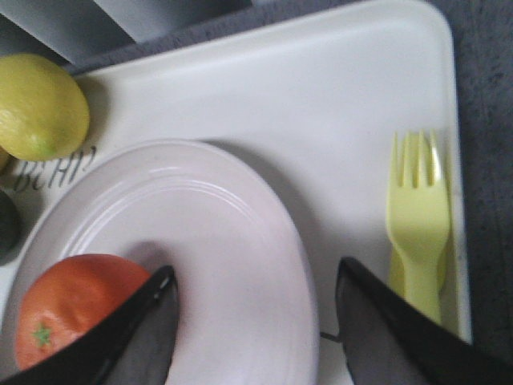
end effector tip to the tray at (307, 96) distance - 12.8 cm.
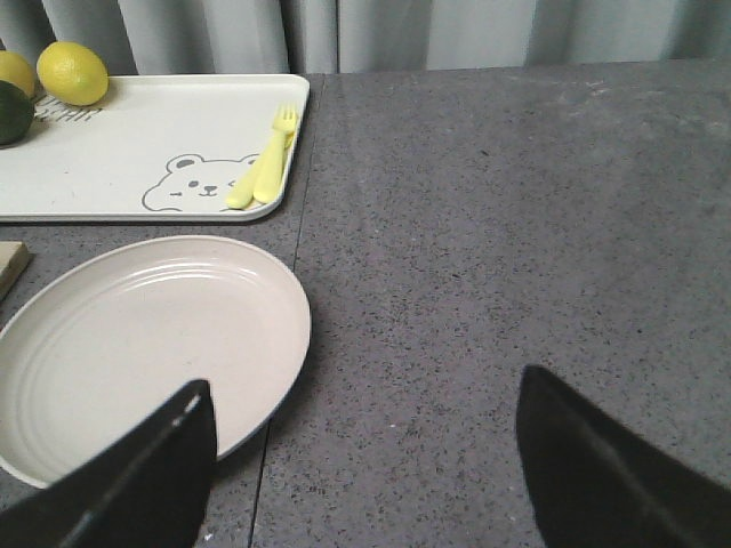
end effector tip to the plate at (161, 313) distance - 31.5 cm.
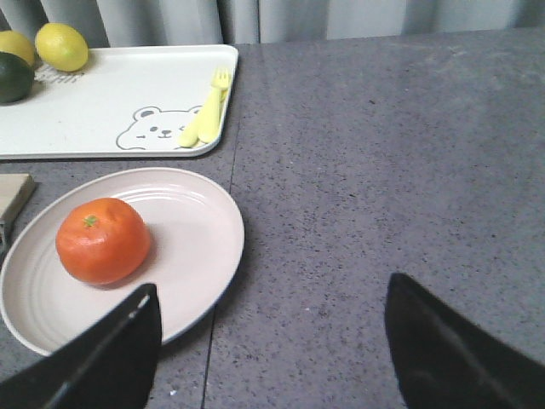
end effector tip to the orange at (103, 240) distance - 24.5 cm.
